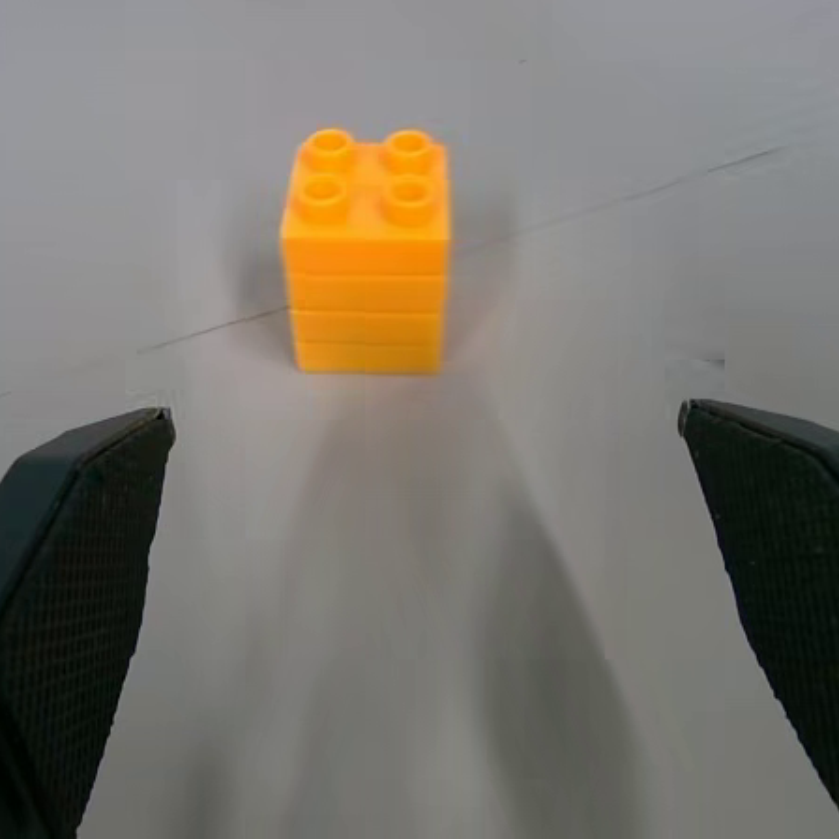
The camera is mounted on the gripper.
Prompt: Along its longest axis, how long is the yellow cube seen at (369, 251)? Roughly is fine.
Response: 5 cm

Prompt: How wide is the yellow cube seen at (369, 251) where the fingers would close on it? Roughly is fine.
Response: 3 cm

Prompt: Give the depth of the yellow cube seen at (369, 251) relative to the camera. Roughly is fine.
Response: 14 cm

